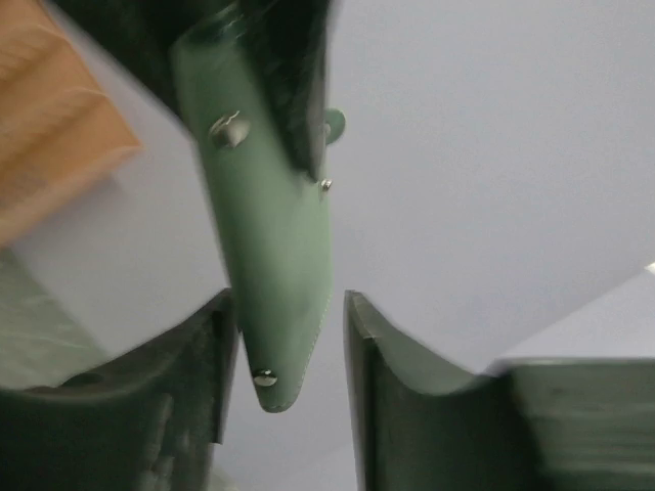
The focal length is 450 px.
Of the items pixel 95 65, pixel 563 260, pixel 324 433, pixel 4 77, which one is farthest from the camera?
pixel 324 433

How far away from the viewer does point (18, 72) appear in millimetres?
539

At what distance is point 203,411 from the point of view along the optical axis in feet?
0.301

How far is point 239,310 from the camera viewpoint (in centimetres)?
11.3

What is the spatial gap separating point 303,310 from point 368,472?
47mm

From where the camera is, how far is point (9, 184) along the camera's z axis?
57.2 centimetres

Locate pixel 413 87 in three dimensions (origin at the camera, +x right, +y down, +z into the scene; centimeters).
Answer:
(11.5, -21.1, 59.6)

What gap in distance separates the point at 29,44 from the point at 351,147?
420 mm

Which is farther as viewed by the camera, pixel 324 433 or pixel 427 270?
pixel 324 433

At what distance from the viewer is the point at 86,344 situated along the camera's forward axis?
0.687 metres

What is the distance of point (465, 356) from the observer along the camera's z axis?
2.452 ft

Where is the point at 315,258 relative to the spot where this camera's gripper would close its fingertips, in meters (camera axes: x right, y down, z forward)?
(0.008, -0.014, -0.022)

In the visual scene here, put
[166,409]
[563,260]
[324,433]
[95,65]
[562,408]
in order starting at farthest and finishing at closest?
[324,433]
[563,260]
[95,65]
[166,409]
[562,408]

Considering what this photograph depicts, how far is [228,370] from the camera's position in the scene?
12.2cm

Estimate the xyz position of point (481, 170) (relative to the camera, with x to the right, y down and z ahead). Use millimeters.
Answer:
(221, -108, 646)

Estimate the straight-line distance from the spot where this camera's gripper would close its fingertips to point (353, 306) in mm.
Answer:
31

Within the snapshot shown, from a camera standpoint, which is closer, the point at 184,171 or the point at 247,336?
the point at 247,336

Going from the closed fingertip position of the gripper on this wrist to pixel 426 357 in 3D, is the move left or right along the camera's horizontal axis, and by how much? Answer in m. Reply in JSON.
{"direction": "right", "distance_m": 0.030}

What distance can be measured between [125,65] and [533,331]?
2.593 ft

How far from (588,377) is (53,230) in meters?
0.754

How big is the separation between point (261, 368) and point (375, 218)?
0.542 metres

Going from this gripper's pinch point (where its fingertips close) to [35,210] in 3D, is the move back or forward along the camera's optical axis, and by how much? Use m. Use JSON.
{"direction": "forward", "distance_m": 0.392}

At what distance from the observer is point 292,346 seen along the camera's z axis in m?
0.121

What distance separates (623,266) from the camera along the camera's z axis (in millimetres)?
731

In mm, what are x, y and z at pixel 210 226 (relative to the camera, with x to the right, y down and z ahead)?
(-183, -30, 685)

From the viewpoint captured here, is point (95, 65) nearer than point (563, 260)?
Yes

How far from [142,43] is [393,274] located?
2.055 ft
